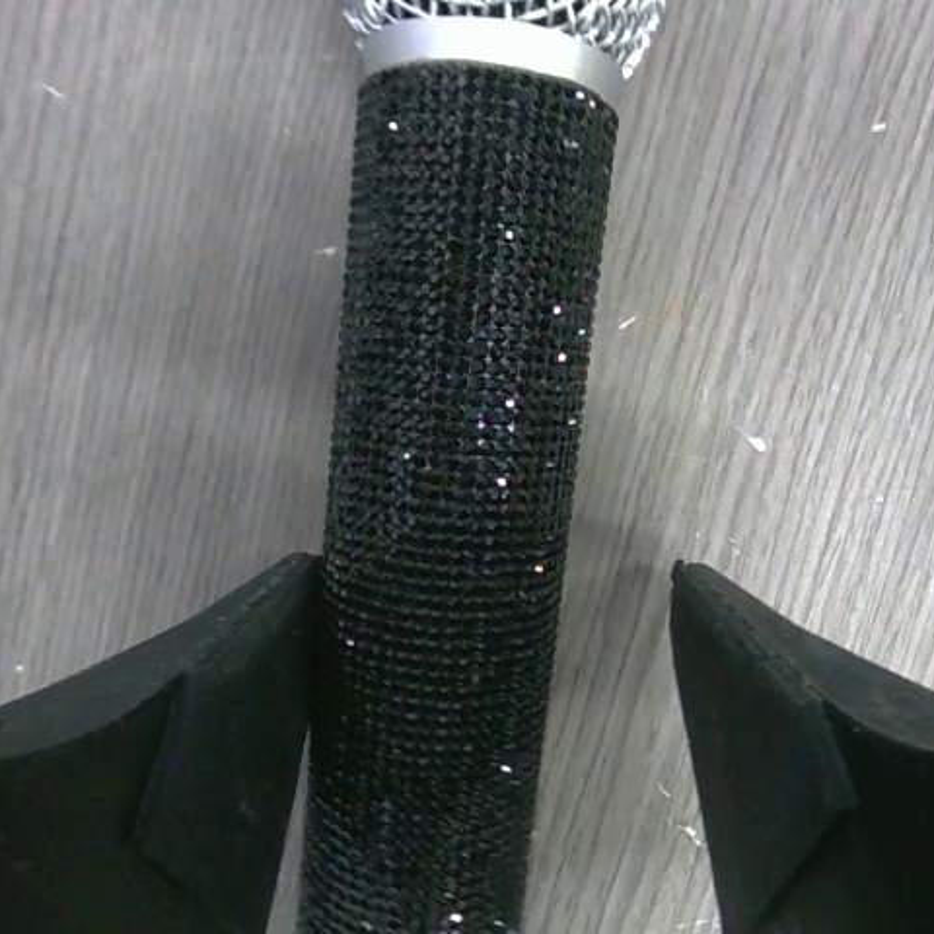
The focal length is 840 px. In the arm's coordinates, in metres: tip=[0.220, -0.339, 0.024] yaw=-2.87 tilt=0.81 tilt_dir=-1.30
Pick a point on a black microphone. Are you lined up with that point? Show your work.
Black microphone: pixel (466, 390)
Where the gripper would land if lowered vertically: (495, 572)
Offset right in the picture: about -0.003 m
Offset up in the picture: about 0.031 m
Picture right, in the arm's axes = (cos(yaw), sin(yaw)) = (cos(-2.87), sin(-2.87)) = (-0.963, -0.268)
Picture up, in the arm's axes = (-sin(yaw), cos(yaw)) = (0.268, -0.963)
Move = offset right * picture right + offset up * picture up = -0.003 * (-0.963, -0.268) + 0.031 * (0.268, -0.963) = (0.011, -0.029) m
Target = tip + move = (0.220, -0.339) + (0.011, -0.029) = (0.231, -0.368) m
Length of the move = sqrt(0.011^2 + (-0.029)^2) = 0.031 m
Lined up (within 0.02 m)? 0.031 >= 0.02, so no
